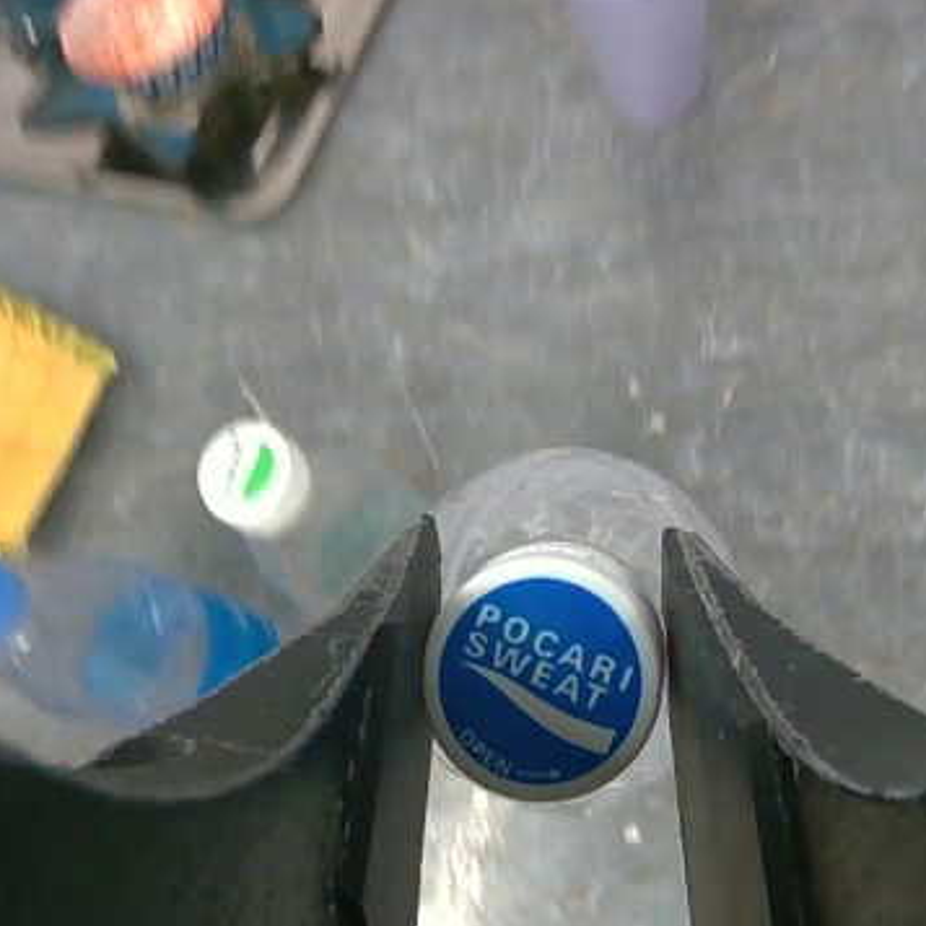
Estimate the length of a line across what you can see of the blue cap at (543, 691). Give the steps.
Real size ≈ 3.0 cm
Edges: (543, 543), (543, 800)
Size in pixels = 800 − 543 = 257 px
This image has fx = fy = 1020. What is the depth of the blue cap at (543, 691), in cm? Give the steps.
Depth = focal length × real size ÷ size in pixels = 1020 × 3.0 ÷ 257 = 11.9 cm
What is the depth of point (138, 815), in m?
0.043
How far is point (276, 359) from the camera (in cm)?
61.1
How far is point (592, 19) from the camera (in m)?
0.531
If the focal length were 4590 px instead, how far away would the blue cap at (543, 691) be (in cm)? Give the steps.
Depth = focal length × real size ÷ size in pixels = 4590 × 3.0 ÷ 257 = 53.6 cm
